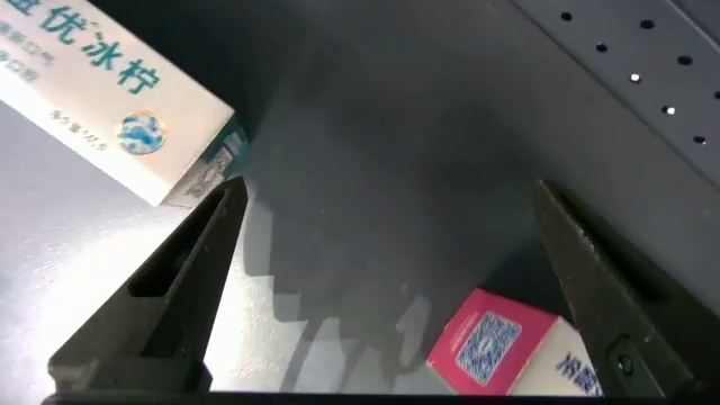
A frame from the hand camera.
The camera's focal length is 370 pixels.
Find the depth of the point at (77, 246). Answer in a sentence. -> The point at (77, 246) has a depth from the camera of 0.163 m.
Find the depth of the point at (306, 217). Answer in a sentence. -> The point at (306, 217) has a depth from the camera of 0.188 m.
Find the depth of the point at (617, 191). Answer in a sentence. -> The point at (617, 191) has a depth from the camera of 0.228 m.
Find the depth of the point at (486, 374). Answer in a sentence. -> The point at (486, 374) has a depth from the camera of 0.147 m.
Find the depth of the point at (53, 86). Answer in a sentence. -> The point at (53, 86) has a depth from the camera of 0.115 m.
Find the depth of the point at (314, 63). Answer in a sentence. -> The point at (314, 63) has a depth from the camera of 0.198 m.
